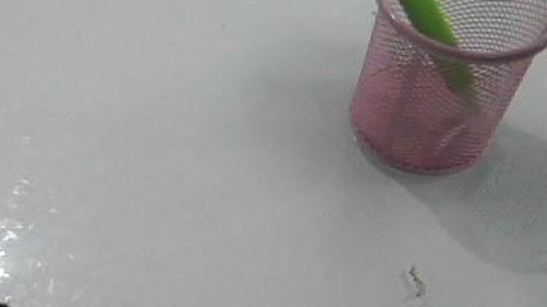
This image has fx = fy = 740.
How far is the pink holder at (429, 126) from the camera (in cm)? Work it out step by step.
Real span ≈ 7.9 cm
Edges: (378, 7), (513, 92)
Span in the image = sqrt((513 - 378)^2 + (92 - 7)^2) = 160 px
Depth = focal length * real span / span in the image = 740 * 7.9 / 160 = 36.5 cm
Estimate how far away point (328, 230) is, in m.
0.399
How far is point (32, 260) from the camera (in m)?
0.389
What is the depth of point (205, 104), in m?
0.447
